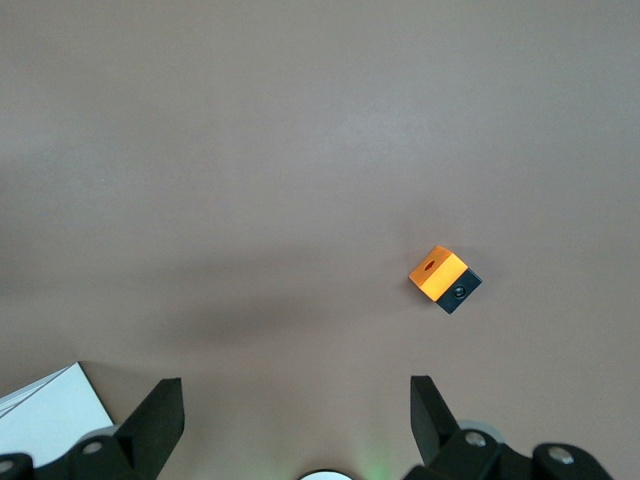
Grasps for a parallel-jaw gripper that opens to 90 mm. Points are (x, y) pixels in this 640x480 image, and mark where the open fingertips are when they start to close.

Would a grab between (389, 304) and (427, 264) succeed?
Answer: No

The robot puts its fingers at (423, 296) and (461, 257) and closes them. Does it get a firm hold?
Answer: Yes

